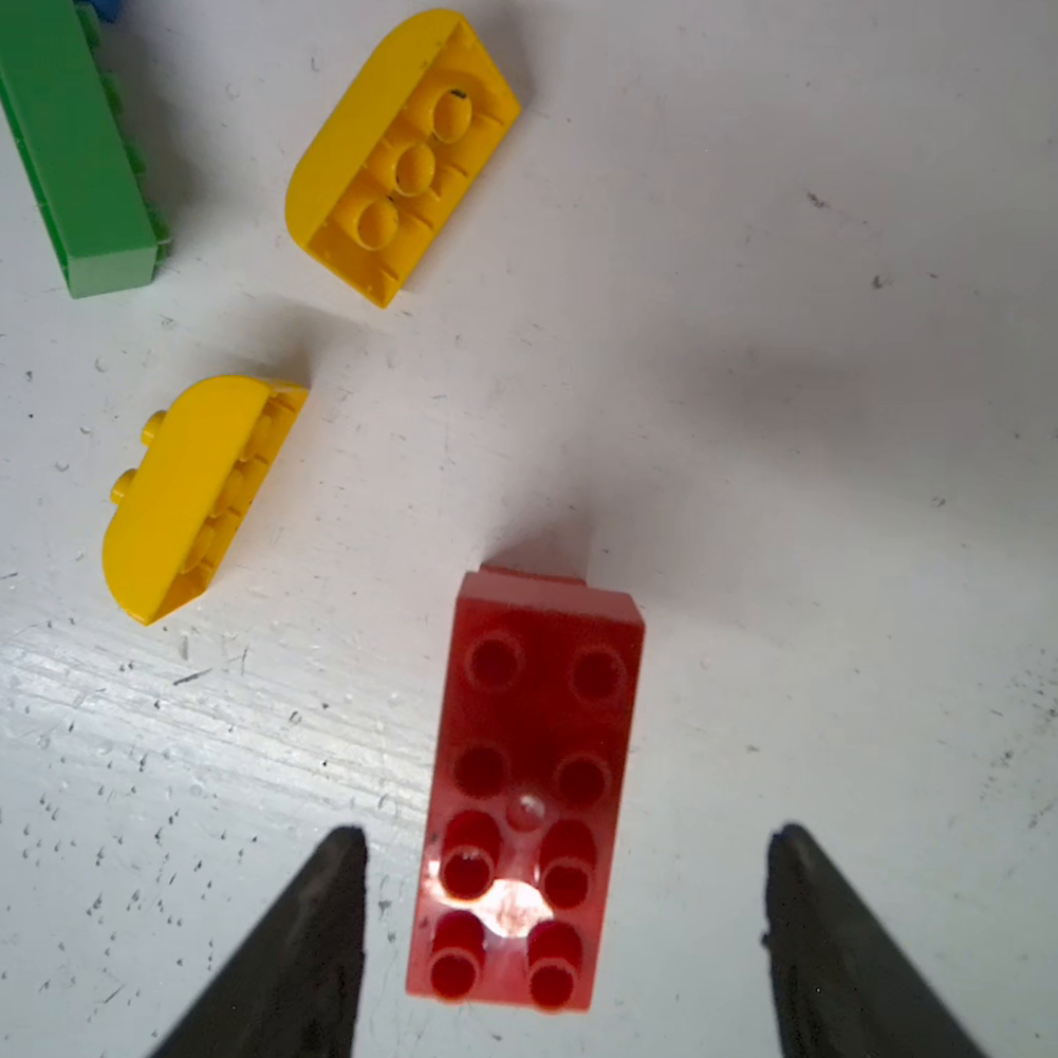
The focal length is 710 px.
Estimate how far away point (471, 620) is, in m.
0.12
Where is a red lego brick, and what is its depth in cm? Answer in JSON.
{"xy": [549, 639], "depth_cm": 11.7}
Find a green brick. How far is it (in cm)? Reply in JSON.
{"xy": [41, 32], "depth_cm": 16.6}
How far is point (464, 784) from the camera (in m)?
0.12
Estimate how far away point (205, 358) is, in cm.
20.2
